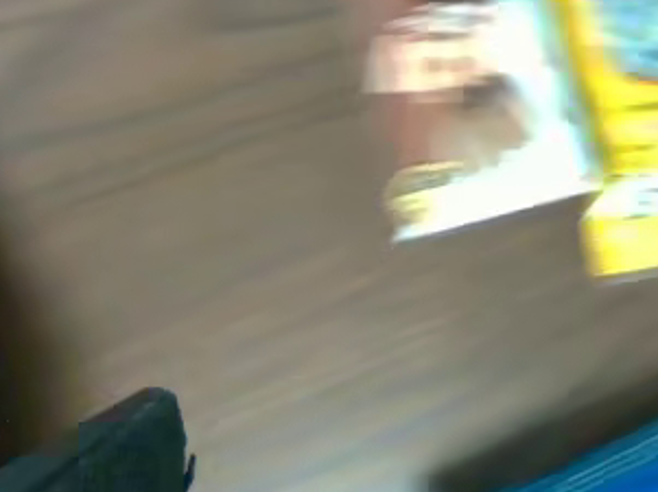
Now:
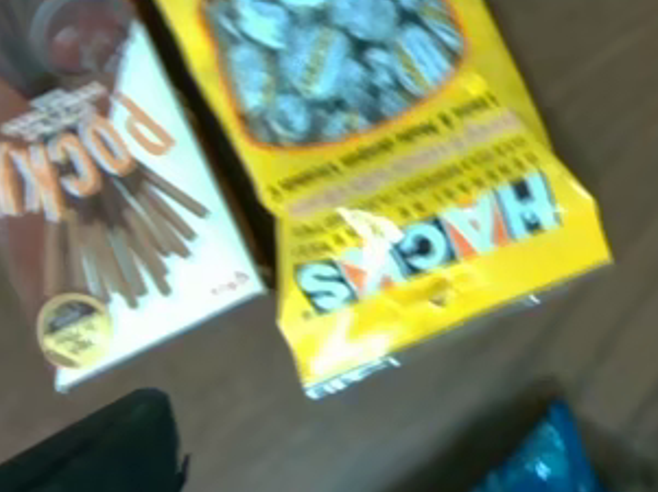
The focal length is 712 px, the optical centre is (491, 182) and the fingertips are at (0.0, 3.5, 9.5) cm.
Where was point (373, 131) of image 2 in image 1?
out of view
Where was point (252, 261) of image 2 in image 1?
[578, 166]
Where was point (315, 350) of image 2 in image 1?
[618, 247]
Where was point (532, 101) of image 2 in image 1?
out of view
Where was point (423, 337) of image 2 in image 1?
out of view
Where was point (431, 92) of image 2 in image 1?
out of view
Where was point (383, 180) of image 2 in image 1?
out of view
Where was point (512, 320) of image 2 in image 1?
out of view
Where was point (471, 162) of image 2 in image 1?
out of view
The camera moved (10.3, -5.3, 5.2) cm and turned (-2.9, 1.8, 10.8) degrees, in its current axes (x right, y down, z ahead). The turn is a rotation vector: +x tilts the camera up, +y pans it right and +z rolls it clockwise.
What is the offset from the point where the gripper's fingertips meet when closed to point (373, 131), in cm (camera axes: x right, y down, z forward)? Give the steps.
In image 1: out of view, so can't triangulate
Depth by eye ≈ 23.6 cm
Right of the camera = (x − centre x) × depth ÷ focal length = (373 − 491) × 23.6 ÷ 712 = -3.9 cm
Down from the camera = (y − centre y) × depth ÷ focal length = (131 − 182) × 23.6 ÷ 712 = -1.7 cm
From the fingertips = (right, down, depth) − fingertips = (-3.9, -1.7, 23.6) − (0.0, 3.5, 9.5) = (-3.9, -5.2, 14.1) cm
Would the fingertips close on that exact spot? no
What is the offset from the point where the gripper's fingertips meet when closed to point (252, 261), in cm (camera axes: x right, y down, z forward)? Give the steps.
In image 1: (578, 166)
Lens distortion: small
With the camera's turn undone = (578, 166) rotated by (2.9, -1.8, -10.8) degrees = (548, 116)
Shift in x = 548 − 252 = 296 px
Pixels from centre = 548 − 491 = 57 px
Depth = (focal length × move right − pixels from centre × move ahead) ÷ shift = (712 × 10.3 − 57 × 5.2) ÷ 296 = (7333.6 − 296.4) ÷ 296 = 7037.2 ÷ 296 = 23.8 cm
Right of the camera = (x − centre x) × depth ÷ focal length = (252 − 491) × 23.8 ÷ 712 = -8.0 cm
Down from the camera = (y − centre y) × depth ÷ focal length = (261 − 182) × 23.8 ÷ 712 = 2.6 cm
From the fingertips = (right, down, depth) − fingertips = (-8.0, 2.6, 23.8) − (0.0, 3.5, 9.5) = (-8.0, -0.9, 14.3) cm
Would the fingertips close on that exact spot? no
